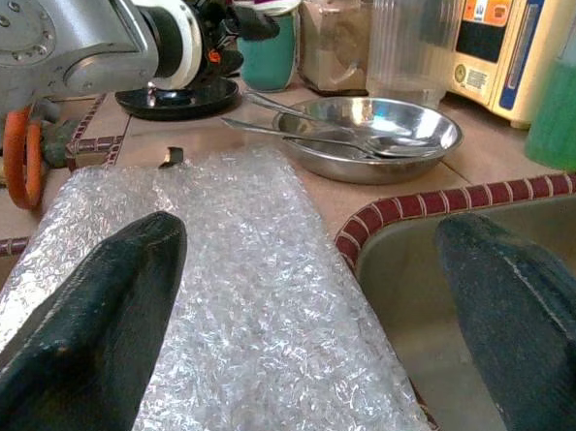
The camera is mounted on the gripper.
Query: Estimate, in the real 3D scene, the distance from the wrap at x=240, y=300 to the spot at pixel x=404, y=51. I need it in centimetres. Leave out the unit.
Result: 35.3
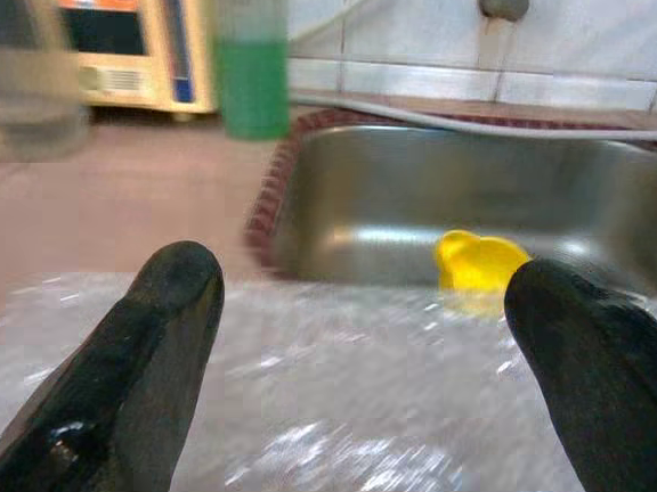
Query: Estimate, in the real 3D scene, the distance from the yellow bowl at x=480, y=262 to the spot at pixel x=186, y=264. I need it in centimetres. Leave out the unit.
Result: 39.0
